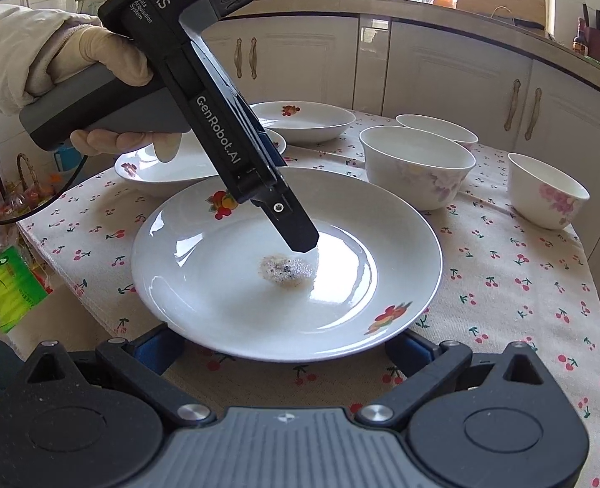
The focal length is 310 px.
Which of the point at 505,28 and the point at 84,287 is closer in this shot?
the point at 84,287

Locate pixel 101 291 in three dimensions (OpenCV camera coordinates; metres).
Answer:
(-0.132, 0.031, 0.175)

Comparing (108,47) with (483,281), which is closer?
(108,47)

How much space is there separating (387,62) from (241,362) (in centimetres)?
82.8

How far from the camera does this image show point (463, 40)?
57.6cm

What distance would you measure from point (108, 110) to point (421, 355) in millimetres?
208

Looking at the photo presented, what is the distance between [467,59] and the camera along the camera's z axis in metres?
0.599

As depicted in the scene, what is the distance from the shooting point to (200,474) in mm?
39

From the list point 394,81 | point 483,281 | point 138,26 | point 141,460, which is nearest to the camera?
point 141,460

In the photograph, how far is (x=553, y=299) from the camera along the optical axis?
0.182m

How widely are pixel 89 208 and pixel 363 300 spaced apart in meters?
0.277

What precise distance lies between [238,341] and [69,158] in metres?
1.720

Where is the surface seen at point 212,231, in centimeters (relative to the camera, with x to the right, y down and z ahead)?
(-6.4, -0.9, 22.0)

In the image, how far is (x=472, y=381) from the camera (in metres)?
0.080

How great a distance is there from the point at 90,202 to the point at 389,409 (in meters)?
0.336

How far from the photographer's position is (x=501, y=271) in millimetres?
209

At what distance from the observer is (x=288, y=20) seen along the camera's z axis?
0.751 metres

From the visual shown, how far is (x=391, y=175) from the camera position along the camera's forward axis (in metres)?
0.248

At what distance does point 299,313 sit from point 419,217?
0.312ft

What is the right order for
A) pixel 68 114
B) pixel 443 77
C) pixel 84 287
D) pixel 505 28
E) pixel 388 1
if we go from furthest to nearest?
1. pixel 443 77
2. pixel 388 1
3. pixel 505 28
4. pixel 84 287
5. pixel 68 114

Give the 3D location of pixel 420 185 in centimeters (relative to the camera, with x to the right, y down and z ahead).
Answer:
(9.9, -4.8, 24.0)

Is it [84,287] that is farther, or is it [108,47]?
[84,287]

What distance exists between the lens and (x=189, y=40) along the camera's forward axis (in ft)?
0.388
